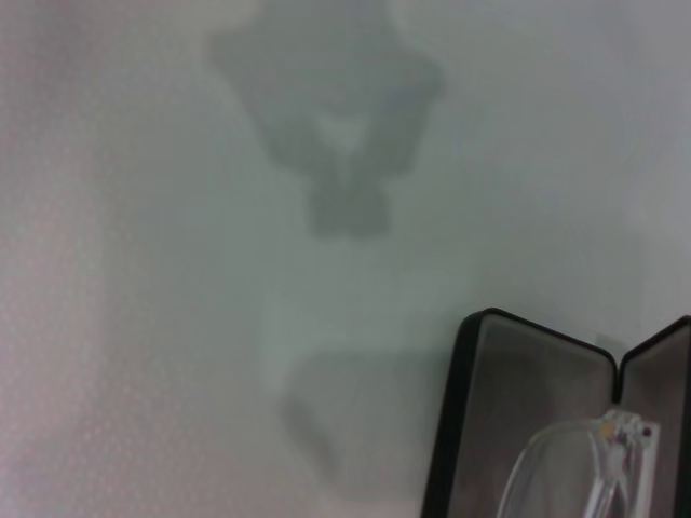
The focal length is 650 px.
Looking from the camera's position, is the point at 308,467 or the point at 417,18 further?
the point at 417,18

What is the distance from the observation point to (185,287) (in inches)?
9.20

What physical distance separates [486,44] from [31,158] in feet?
0.683

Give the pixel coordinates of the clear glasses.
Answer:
(578, 465)

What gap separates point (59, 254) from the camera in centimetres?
22.0

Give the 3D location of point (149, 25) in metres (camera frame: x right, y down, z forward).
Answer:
(-0.077, -0.090, 0.251)

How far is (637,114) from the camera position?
34.8 centimetres

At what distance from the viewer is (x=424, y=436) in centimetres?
25.8

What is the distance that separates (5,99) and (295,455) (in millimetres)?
159

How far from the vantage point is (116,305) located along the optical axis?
0.223 meters

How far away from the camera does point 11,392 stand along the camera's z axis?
0.673ft

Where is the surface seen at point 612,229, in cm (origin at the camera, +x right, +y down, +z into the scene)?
(12.8, -1.5, 32.3)

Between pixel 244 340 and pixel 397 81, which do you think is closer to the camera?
pixel 244 340

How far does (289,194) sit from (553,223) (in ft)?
0.425

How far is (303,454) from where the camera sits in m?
0.238

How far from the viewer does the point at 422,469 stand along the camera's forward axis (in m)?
0.255

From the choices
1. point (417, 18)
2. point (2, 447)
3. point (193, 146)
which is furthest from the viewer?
point (417, 18)

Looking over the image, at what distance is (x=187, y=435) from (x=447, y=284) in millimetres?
121
